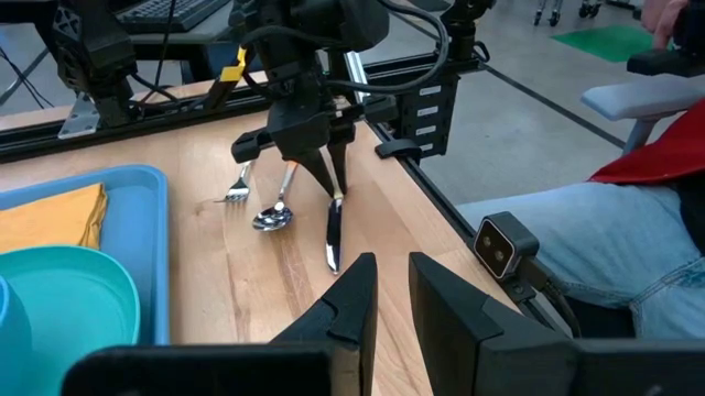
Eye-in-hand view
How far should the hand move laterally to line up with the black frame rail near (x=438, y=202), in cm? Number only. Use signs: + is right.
8.4
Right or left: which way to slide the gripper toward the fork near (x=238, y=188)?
left
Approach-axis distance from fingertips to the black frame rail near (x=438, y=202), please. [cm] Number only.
28.6
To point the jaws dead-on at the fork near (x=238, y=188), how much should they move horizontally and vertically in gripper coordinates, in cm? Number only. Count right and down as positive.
[-15.5, 7.9]
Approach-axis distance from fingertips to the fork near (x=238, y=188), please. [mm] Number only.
319
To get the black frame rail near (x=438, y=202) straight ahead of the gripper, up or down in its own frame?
down
